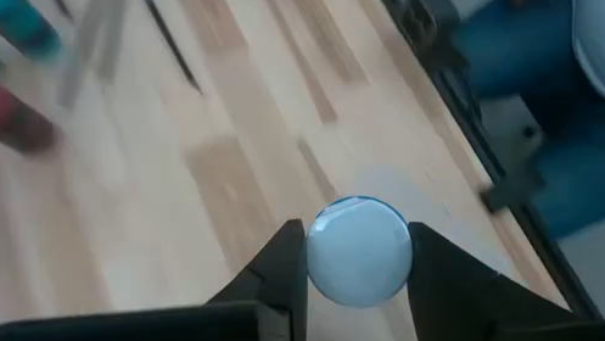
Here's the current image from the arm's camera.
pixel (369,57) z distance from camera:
14 inches
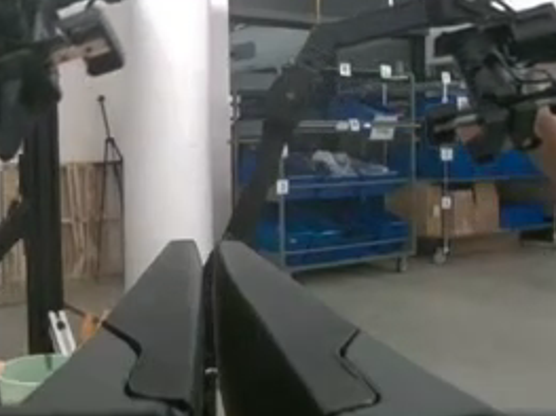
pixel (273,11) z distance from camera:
207 inches
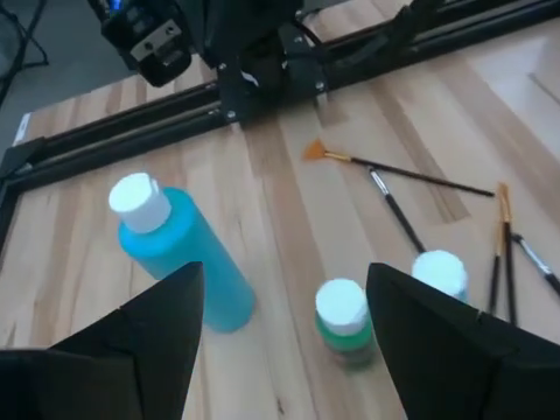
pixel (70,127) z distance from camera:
21 inches
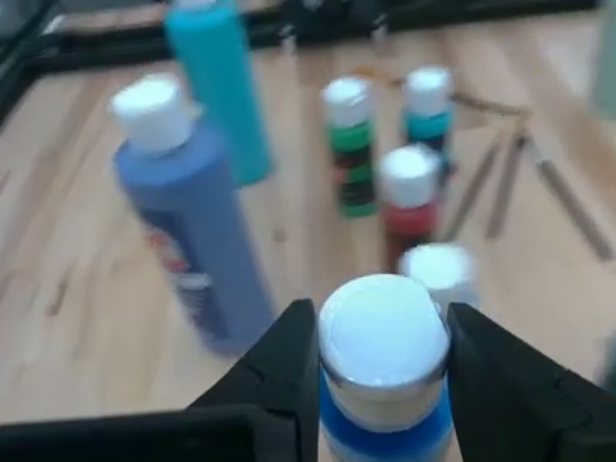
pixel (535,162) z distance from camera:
15 inches
